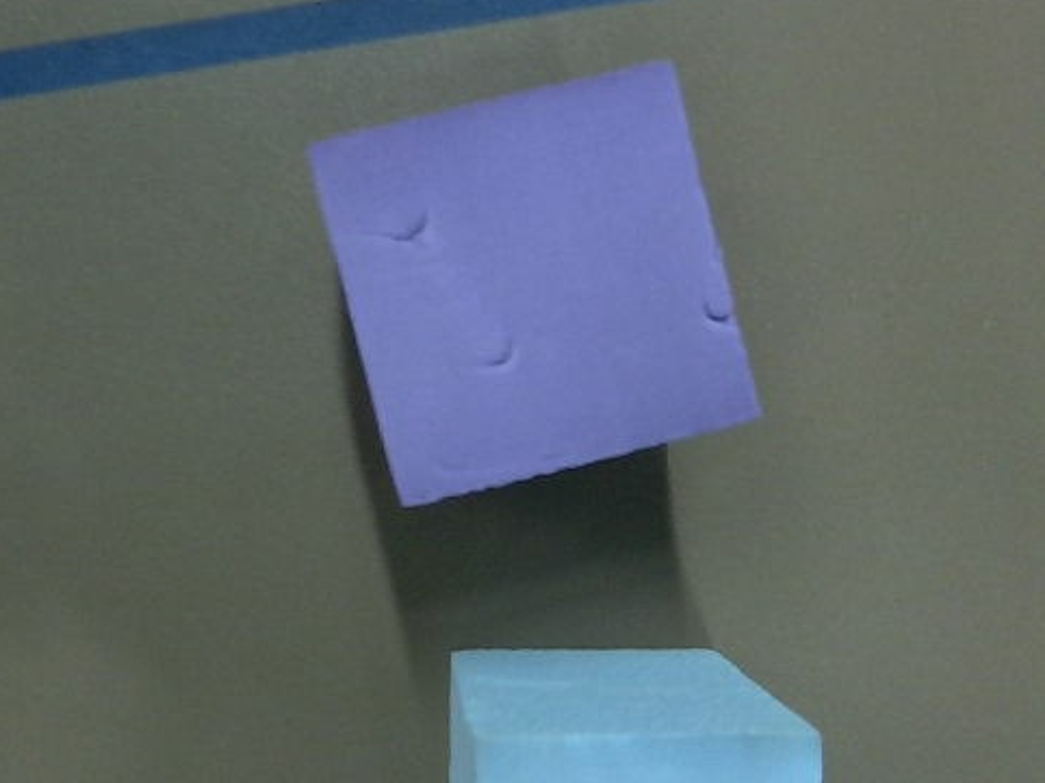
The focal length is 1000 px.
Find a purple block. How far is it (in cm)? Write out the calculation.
Location: (525, 239)
Edge pixels: (488, 102), (580, 464)
Apparent size = sqrt((580 - 488)**2 + (464 - 102)**2) = 374 px
True size ~ 5.9 cm
Distance from the camera = focal length * true size / apparent size = 1000 * 5.9 / 374 = 15.8 cm
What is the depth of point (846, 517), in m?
0.226
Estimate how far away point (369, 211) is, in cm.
15.7
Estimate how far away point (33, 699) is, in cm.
21.8
